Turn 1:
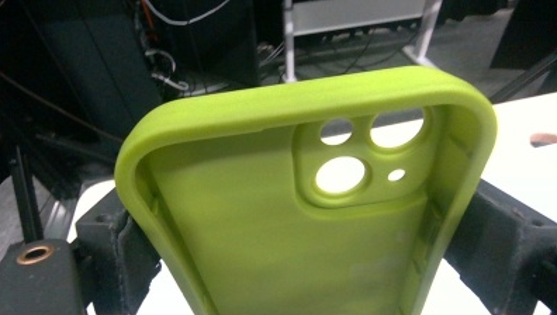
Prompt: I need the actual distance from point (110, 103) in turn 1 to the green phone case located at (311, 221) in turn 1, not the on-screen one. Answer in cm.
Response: 117.9 cm.

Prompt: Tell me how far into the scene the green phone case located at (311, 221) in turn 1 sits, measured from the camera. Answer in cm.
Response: 8.0 cm.

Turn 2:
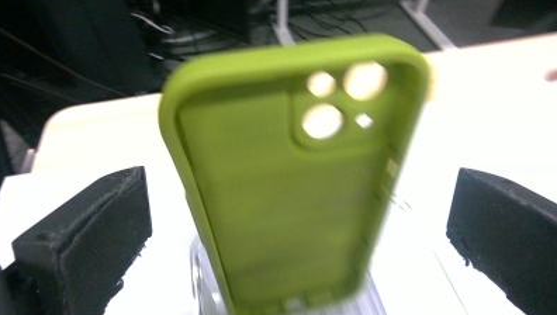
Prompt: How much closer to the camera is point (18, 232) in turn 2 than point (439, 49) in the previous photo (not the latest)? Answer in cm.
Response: 163.0 cm.

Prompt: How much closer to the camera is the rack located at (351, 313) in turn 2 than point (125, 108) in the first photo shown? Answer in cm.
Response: 92.8 cm.

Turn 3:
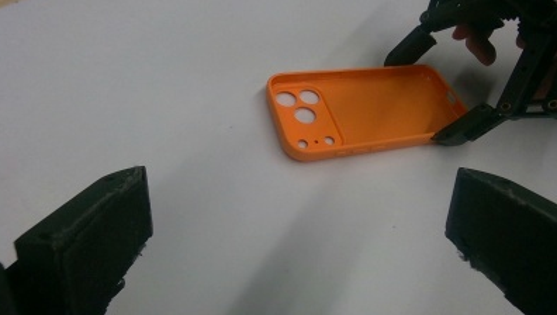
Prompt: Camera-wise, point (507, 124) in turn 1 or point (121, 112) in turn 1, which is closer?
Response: Point (507, 124) in turn 1.

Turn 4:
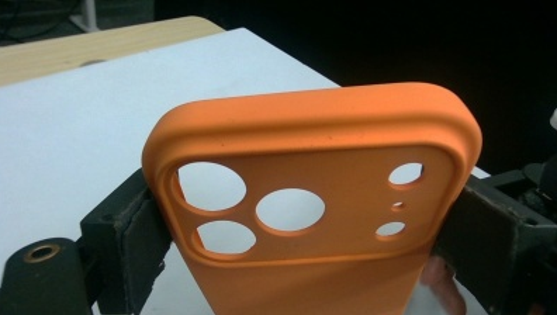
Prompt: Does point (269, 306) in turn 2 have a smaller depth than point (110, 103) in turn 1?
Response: Yes.

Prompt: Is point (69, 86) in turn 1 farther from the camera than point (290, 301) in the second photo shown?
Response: Yes.

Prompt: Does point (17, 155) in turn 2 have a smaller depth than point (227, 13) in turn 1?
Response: Yes.

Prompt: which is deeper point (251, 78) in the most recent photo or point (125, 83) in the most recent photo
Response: Point (251, 78) in the most recent photo.

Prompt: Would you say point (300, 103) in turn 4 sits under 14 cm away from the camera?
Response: Yes.

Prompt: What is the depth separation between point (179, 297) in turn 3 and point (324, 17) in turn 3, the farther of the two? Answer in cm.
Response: 16.4 cm.

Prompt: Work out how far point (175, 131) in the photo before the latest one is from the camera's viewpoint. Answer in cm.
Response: 20.8 cm.

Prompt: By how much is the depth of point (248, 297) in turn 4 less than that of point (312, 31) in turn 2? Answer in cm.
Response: 145.7 cm.

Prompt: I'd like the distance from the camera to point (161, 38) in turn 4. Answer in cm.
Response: 44.1 cm.

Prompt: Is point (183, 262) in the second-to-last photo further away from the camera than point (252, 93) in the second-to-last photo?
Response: No.

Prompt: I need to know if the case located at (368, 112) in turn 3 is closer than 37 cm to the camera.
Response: Yes.

